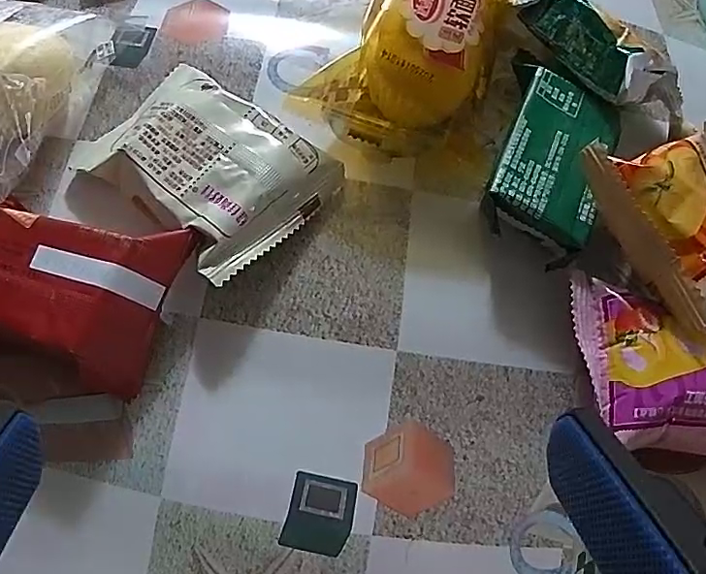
Tell me which of the yellow cake pack at (x=427, y=47) and the red pack at (x=63, y=289) is more distant from the lens. Tell me briefly.
Farther: the yellow cake pack
Tell me which of point (x=636, y=369) and point (x=597, y=442) is more distant from the lens. Tell me briefly.
Farther: point (x=636, y=369)
Tell me which of the cream pack at (x=213, y=168) and point (x=1, y=459) is more distant from the lens. Tell me briefly.
Farther: the cream pack at (x=213, y=168)
Tell me which of point (x=404, y=184) and point (x=95, y=391) is more distant from the lens. Tell me briefly.
Farther: point (x=404, y=184)
Tell me which of point (x=70, y=50) and point (x=114, y=529) is more distant from the lens. Tell me briefly.
Farther: point (x=70, y=50)
I need the actual distance from the cream pack at (x=213, y=168) to the yellow cake pack at (x=427, y=47), not the on-screen one. Tell me briefly.
Close to 0.087 metres.
What is the distance between point (x=1, y=459) and the red pack at (x=63, y=289), measured point to point? Tell me briefly.
Around 0.087 metres, point to point.
Please determine how far apart point (x=636, y=369) and point (x=404, y=184) are. Tell me briefly.
I'd say 0.107 metres.
